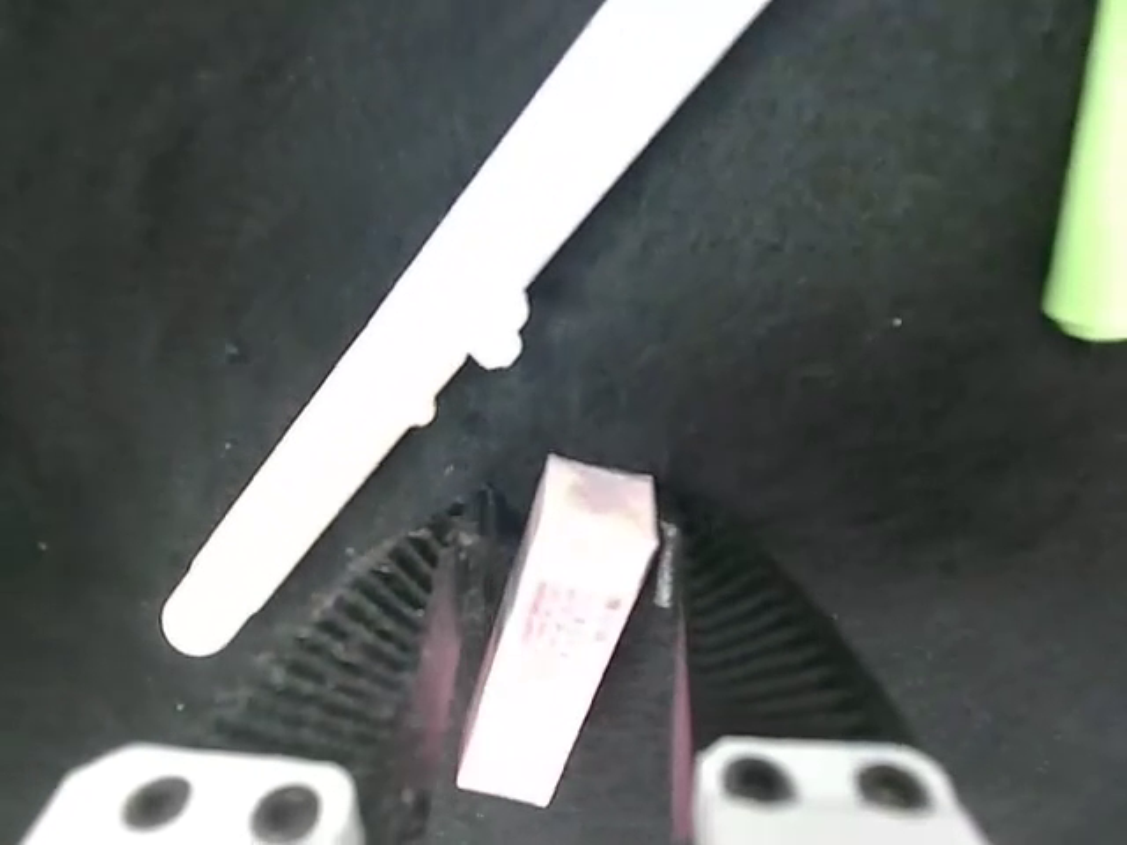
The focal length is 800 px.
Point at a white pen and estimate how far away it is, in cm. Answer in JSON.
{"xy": [460, 335], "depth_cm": 10.4}
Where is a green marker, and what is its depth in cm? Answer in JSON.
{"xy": [1087, 212], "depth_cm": 8.9}
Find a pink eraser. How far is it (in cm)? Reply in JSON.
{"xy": [566, 643], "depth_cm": 11.7}
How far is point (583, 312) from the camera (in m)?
0.105
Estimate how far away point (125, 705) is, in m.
0.150
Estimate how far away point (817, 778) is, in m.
0.077
